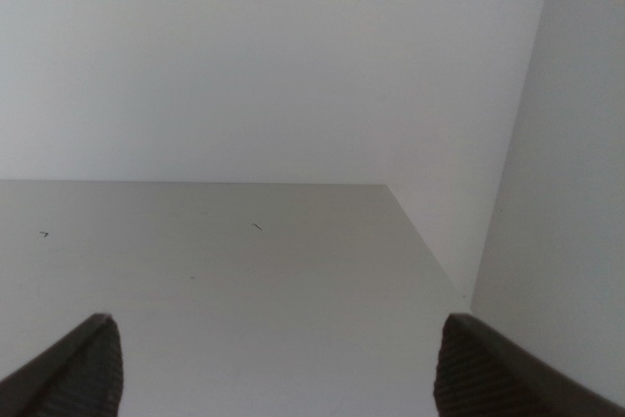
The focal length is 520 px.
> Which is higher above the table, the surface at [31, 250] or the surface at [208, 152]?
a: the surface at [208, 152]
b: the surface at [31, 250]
a
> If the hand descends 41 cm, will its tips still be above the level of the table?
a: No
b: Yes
a
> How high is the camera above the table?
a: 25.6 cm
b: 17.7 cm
a
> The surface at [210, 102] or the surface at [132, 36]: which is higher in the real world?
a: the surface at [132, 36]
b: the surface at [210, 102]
a
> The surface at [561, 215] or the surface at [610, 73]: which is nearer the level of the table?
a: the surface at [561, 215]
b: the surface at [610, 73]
a
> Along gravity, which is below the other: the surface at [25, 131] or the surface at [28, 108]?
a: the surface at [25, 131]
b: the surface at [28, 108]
a
